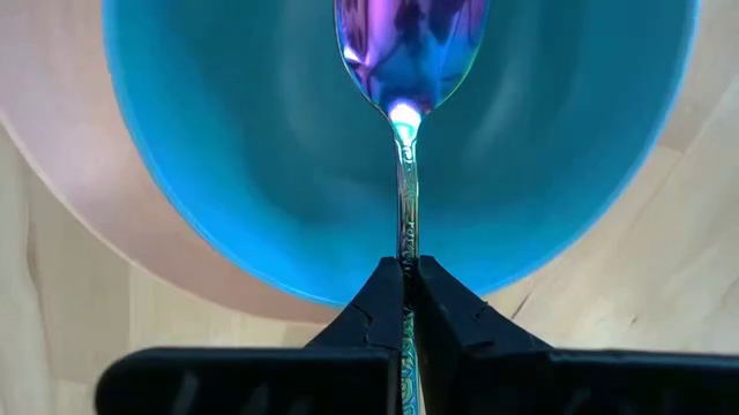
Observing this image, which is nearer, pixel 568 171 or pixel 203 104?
pixel 203 104

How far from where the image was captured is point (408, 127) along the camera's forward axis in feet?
0.38

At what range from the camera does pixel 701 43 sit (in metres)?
0.18

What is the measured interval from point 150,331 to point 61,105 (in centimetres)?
14.4

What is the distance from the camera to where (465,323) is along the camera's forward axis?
2.62 inches

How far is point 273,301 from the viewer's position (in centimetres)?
20.0

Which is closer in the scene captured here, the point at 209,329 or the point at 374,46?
the point at 374,46

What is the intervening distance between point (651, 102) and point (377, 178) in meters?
0.10

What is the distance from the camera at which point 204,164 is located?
0.11m

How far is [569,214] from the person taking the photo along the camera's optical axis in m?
0.13

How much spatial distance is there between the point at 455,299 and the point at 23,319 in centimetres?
26.9

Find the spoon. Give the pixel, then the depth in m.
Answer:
(407, 69), 0.109 m

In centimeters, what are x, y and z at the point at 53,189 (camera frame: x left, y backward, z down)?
(13.1, -15.2, -0.9)

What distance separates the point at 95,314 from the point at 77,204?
9.9cm

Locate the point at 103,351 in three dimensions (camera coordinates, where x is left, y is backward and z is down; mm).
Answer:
(171, -234, 89)

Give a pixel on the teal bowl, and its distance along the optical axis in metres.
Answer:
[231,173], 0.122 metres

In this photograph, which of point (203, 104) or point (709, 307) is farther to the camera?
point (709, 307)

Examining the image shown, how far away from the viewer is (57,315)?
220mm

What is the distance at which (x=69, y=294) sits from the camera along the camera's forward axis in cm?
21.4
